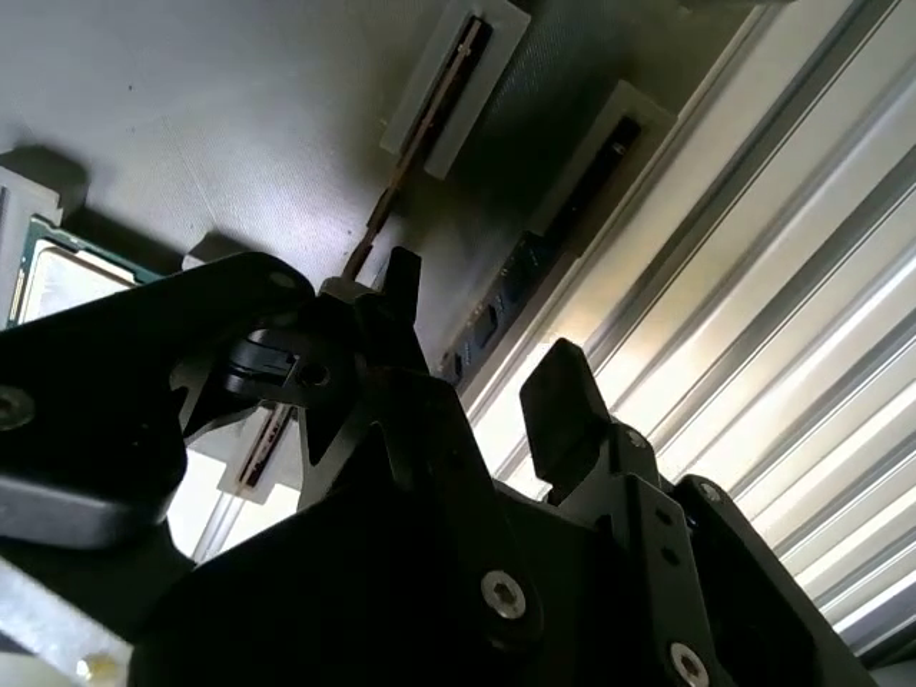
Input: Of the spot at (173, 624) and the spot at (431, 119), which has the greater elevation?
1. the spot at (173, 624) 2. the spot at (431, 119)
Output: 1.
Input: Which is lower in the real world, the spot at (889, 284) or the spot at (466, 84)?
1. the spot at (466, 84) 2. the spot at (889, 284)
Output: 2.
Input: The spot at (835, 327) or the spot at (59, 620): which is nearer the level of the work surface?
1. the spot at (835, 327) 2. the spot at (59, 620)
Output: 1.
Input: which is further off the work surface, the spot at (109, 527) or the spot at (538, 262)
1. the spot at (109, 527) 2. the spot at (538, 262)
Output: 1.
